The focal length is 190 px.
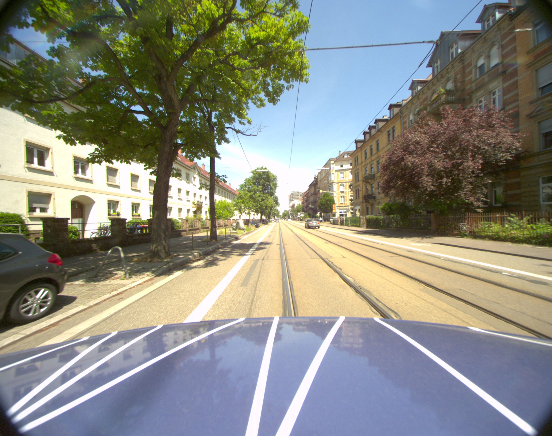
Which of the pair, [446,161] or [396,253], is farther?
[446,161]

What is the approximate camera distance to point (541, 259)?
6.55m

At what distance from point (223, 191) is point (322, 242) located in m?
44.5

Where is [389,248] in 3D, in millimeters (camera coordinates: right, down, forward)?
(5656, 1445, 9753)

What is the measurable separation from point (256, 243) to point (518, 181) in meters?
19.3

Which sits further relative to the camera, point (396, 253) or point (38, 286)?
point (396, 253)

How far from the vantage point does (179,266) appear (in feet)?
23.5

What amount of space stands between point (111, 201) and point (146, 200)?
15.2 feet

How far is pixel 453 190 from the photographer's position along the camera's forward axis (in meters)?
12.2

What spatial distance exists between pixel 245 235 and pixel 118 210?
12.0m

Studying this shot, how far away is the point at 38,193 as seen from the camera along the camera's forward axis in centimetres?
1203

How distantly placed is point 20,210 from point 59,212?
200cm

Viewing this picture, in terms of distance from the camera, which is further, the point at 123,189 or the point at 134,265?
the point at 123,189

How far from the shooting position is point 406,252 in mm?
8609

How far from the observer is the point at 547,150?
12450 millimetres

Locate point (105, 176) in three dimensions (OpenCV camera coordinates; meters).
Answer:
(-14.81, -3.80, 16.76)

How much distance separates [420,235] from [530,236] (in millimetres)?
6153

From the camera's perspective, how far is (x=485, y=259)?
7.02m

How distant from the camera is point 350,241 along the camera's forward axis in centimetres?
1285

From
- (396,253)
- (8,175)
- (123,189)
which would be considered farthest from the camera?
(123,189)

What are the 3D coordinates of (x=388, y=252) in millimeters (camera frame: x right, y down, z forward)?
(5043, 1456, 8741)

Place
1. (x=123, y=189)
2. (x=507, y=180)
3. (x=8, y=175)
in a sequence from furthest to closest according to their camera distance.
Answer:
(x=123, y=189) → (x=507, y=180) → (x=8, y=175)

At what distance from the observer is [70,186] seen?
45.4ft
